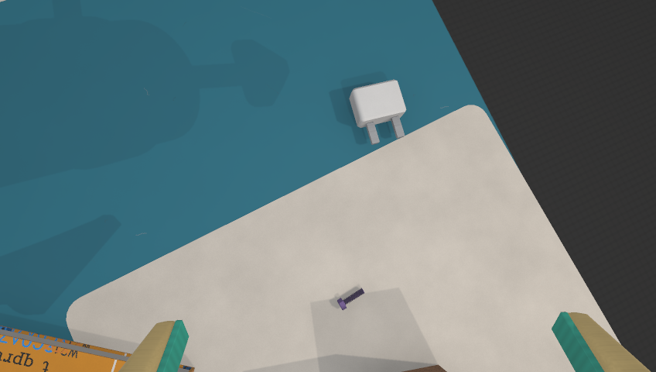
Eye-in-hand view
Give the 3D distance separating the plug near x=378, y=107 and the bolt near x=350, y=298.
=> approx. 6.0 inches
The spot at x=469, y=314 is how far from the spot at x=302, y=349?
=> approx. 5.4 inches
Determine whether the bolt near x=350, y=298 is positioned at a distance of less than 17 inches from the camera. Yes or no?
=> yes
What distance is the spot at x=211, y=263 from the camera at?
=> approx. 11.2 inches
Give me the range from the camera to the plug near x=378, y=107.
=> approx. 11.6 inches
